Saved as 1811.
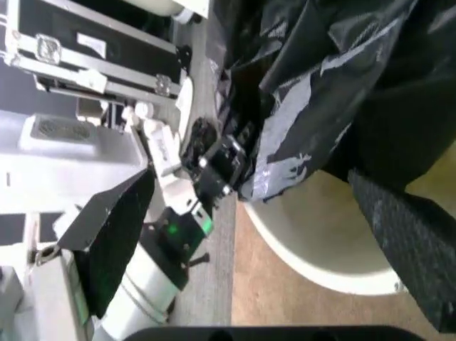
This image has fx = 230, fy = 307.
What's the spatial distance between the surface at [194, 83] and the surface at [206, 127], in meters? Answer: 0.26
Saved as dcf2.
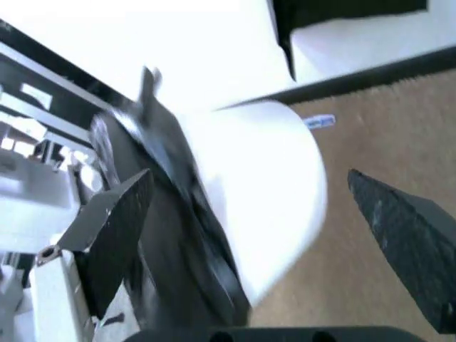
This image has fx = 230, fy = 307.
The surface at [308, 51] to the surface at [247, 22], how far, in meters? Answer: 0.15
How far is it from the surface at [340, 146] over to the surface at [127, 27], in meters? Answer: 0.56
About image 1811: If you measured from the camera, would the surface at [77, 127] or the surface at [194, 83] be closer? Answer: surface at [194, 83]
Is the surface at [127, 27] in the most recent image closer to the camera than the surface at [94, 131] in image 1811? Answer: yes
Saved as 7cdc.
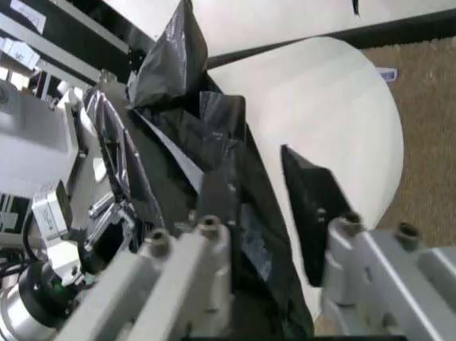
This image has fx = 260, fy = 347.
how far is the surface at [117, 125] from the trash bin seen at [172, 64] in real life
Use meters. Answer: 0.05
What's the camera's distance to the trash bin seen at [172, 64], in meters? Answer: 0.18
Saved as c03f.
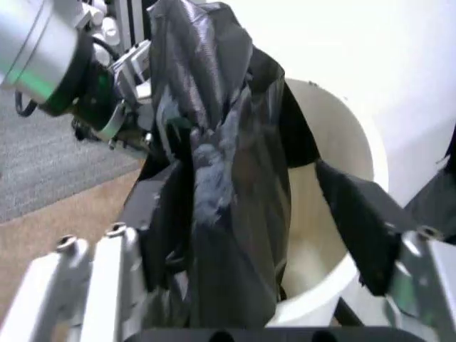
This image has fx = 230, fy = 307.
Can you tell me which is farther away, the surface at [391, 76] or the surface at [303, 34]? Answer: surface at [303, 34]
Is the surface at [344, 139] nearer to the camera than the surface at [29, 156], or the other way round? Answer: surface at [344, 139]
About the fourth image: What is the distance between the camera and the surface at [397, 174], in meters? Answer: 0.35
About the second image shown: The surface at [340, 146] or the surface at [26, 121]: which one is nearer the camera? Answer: surface at [340, 146]
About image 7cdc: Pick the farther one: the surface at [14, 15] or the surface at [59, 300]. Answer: surface at [14, 15]
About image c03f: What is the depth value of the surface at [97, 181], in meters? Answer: 0.79
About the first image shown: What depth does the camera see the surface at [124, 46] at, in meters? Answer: 1.05
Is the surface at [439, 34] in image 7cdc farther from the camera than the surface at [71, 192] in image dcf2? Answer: no
